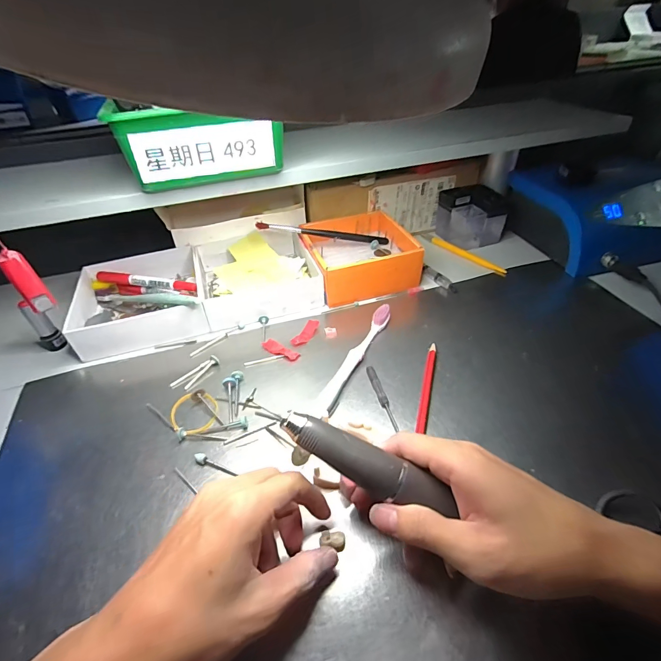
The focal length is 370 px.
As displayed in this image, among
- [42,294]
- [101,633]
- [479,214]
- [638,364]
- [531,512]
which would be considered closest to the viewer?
[101,633]

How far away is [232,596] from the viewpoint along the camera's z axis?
0.544 ft

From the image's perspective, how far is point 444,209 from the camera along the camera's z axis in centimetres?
51.9

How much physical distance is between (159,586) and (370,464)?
11.4 centimetres

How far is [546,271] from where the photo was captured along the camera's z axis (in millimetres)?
470

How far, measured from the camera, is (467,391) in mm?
327

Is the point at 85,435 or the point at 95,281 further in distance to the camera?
the point at 95,281

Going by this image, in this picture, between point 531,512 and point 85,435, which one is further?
point 85,435

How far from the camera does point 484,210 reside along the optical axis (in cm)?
49.1

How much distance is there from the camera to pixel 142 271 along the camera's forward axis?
18.53 inches

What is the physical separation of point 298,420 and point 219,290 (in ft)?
0.839

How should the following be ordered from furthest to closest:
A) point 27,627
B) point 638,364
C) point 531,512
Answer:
point 638,364, point 27,627, point 531,512

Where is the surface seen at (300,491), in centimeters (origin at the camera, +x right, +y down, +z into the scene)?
(-1.7, 9.3, 21.1)

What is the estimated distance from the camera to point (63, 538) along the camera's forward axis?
0.246 meters

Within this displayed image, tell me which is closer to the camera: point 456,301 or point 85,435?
point 85,435

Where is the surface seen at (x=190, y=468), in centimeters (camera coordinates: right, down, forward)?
(-10.6, 10.5, 27.8)

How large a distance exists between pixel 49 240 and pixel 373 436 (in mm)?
448

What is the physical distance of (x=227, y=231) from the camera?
476 millimetres

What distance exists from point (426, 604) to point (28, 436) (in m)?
0.334

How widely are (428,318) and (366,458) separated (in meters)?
0.236

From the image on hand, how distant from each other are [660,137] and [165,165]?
67.6cm

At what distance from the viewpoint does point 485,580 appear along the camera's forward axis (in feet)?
0.564

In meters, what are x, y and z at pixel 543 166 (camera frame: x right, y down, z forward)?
(0.275, -0.211, 0.486)
